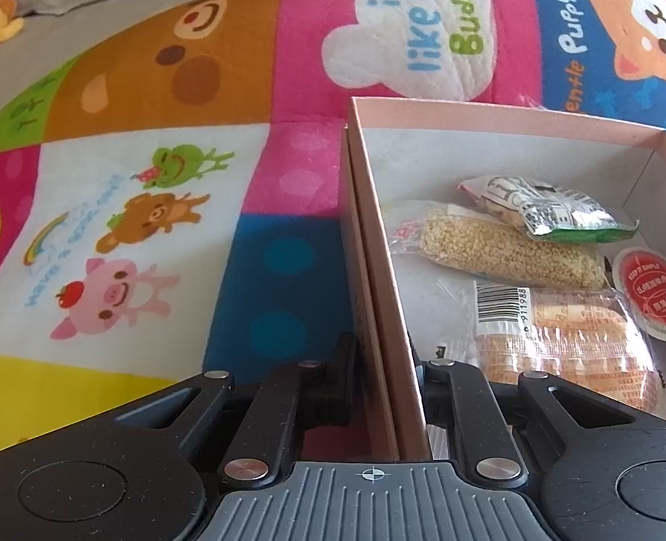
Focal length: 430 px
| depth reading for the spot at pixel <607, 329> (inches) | 6 |
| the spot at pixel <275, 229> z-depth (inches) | 8 |
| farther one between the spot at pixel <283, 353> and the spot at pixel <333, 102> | spot at pixel <333, 102> |
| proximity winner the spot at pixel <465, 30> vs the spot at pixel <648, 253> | spot at pixel <648, 253> |
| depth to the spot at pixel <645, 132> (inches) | 7 |
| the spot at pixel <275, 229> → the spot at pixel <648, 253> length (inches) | 8 |
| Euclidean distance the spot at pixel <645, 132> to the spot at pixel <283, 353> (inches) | 9 |
